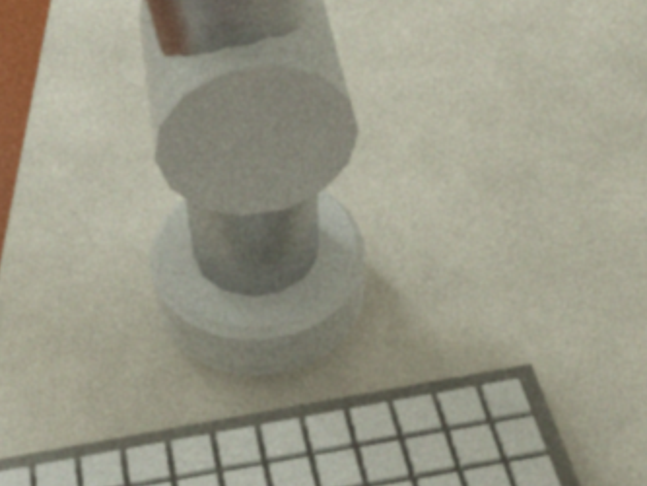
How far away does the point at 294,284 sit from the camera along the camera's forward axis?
522mm

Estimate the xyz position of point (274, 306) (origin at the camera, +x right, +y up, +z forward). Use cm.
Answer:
(-2.1, -2.7, 51.5)

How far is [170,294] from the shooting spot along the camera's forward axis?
0.52m

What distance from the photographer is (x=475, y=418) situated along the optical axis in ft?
1.64

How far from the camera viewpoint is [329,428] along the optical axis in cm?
49.5

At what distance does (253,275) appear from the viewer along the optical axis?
50.7cm

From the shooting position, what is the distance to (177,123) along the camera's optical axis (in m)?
0.42

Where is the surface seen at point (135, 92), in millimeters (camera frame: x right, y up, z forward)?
(-104, 83, 656)

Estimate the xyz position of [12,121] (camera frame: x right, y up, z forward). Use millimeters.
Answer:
(-169, 66, 641)

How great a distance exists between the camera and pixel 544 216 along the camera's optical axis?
59.4 centimetres

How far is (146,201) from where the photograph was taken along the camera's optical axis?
1.977ft

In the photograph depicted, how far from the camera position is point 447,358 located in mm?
539
